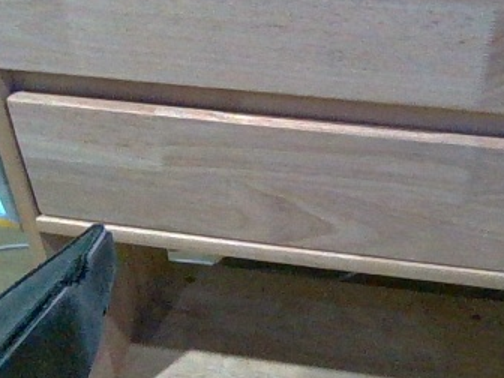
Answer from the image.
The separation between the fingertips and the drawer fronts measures 328 millimetres.
